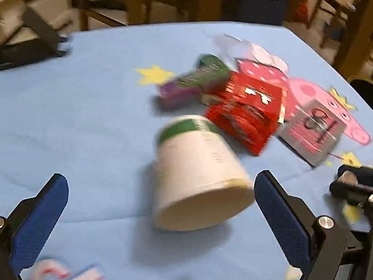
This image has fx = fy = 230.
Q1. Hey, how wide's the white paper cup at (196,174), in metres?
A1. about 0.063 metres

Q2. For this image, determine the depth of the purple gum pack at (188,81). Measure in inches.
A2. about 9.5 inches

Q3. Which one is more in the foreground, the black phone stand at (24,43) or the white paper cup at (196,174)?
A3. the white paper cup

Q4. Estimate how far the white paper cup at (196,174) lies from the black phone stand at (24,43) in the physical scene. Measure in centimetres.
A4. about 33.7 centimetres

